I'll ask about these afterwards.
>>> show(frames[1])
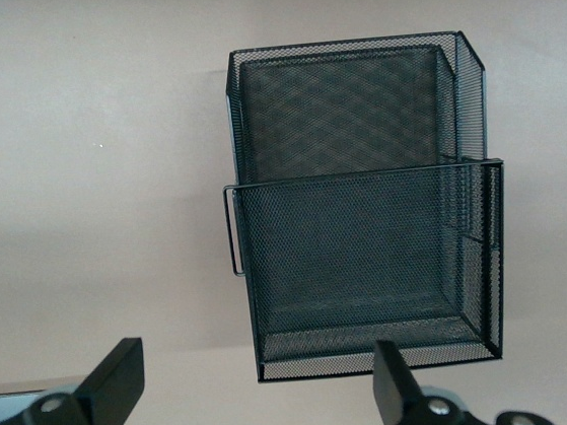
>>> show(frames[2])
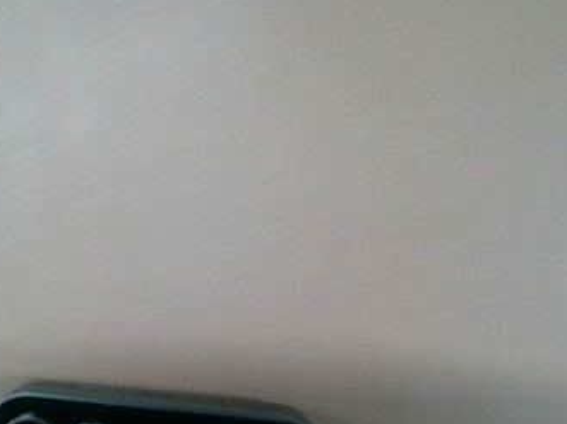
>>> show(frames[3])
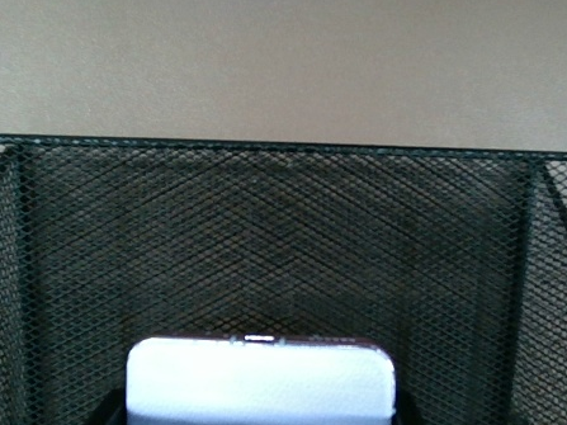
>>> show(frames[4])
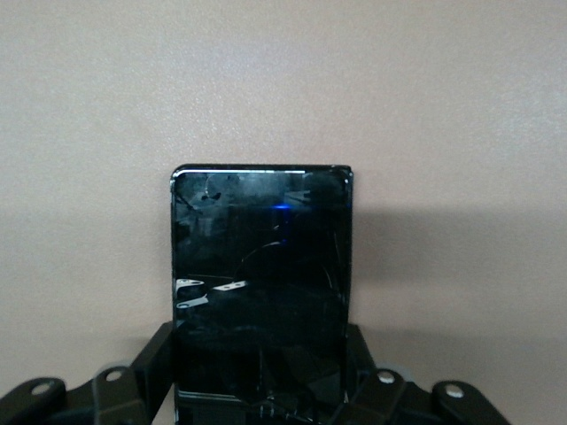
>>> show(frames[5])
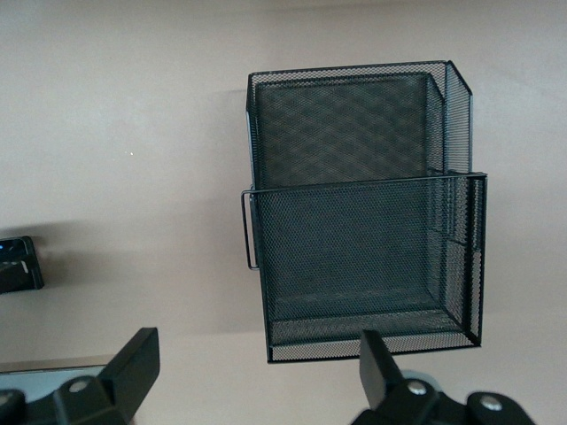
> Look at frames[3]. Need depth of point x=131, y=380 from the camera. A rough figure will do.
132 mm.
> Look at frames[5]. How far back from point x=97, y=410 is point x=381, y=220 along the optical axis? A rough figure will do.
405 mm.
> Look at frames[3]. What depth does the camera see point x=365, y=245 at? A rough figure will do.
235 mm.
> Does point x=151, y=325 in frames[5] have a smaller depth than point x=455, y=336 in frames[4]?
No.
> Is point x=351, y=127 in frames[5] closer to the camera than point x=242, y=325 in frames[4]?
No.
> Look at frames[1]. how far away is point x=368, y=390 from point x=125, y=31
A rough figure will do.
571 mm.
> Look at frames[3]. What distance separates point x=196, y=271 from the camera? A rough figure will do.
233 mm.
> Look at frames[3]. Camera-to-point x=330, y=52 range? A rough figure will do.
227 mm.
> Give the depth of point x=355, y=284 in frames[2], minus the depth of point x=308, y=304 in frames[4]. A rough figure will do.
24 mm.
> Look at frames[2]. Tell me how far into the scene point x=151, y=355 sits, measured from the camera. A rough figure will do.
152 mm.
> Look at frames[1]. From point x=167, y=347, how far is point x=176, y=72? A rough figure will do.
365 mm.
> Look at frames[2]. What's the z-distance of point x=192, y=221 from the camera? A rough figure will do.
157 mm.
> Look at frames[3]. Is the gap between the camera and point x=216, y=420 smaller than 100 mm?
No.
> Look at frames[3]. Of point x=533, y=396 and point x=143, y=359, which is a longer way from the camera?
Point x=533, y=396.
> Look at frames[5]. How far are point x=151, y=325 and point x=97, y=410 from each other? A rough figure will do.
486 mm.
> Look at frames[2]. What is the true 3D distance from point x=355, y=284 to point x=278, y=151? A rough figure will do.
37 mm.
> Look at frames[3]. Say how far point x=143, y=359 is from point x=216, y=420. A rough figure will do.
26 mm.
